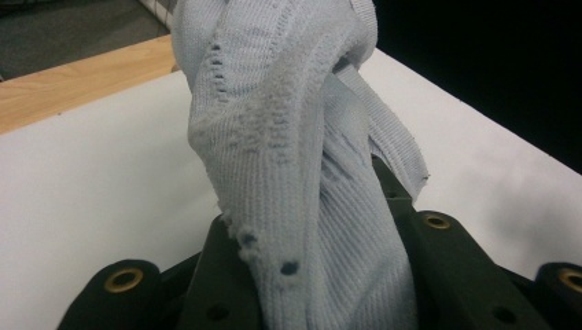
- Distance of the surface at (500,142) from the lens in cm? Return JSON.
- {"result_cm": 37.3}
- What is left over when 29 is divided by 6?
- 5
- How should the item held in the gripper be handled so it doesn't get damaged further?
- Hold it gently and avoid pulling on it, since it already has holes that could stretch or tear.
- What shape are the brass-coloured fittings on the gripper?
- They are round rings with a hole in the middle.
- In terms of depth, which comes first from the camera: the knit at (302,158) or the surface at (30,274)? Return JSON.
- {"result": "knit at (302,158)"}
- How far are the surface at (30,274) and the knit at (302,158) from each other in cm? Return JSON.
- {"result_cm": 22.5}
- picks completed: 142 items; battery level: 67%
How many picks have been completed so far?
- 142 items
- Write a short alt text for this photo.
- A robot gripper with dark fingers holds up a bunched piece of pale ribbed material above a white surface.
